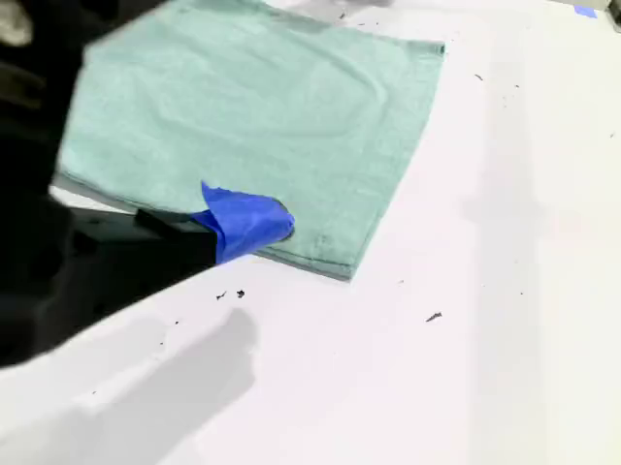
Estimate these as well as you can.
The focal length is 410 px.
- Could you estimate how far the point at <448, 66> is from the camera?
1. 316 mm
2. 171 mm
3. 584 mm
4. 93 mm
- 1.
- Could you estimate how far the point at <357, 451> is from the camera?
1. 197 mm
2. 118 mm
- 2.
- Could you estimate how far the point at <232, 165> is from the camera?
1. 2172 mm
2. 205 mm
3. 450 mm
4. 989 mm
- 2.
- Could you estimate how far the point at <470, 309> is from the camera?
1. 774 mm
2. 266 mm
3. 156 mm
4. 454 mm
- 3.
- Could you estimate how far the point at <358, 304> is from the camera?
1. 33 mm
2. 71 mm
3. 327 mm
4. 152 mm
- 4.
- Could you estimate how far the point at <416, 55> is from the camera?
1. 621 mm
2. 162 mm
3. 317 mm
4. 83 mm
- 3.
